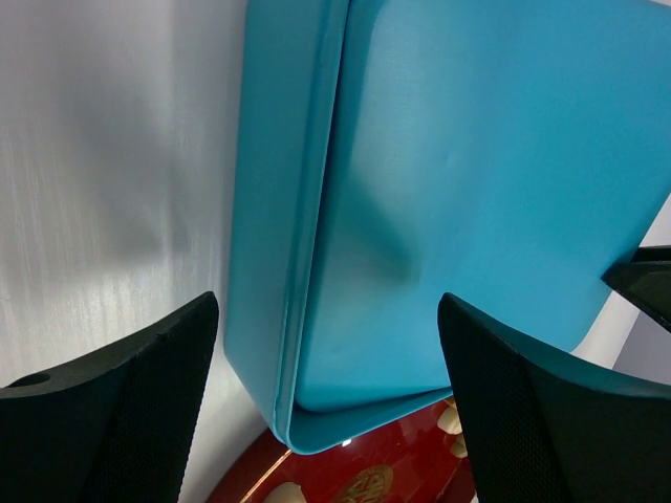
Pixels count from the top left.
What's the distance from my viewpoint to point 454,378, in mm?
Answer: 132 mm
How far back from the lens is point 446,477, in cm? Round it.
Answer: 41 cm
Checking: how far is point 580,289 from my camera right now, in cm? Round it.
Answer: 22 cm
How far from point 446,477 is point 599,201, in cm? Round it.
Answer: 33 cm
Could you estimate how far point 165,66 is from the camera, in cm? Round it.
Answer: 14 cm
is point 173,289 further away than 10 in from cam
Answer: Nope
